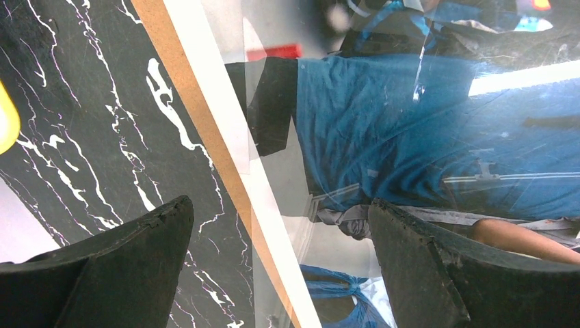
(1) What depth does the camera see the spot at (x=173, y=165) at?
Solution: 18.3cm
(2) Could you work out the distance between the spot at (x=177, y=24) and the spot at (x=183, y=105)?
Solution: 4.1cm
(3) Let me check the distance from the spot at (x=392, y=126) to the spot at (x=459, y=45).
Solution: 3.8cm
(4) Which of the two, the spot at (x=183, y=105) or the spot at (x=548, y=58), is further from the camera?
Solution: The spot at (x=183, y=105)
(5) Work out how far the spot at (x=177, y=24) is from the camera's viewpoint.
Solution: 13.1cm
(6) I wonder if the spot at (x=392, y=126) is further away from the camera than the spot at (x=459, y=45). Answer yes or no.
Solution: Yes
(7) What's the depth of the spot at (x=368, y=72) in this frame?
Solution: 11.9cm
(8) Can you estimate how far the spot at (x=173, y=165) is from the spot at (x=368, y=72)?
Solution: 12.7cm
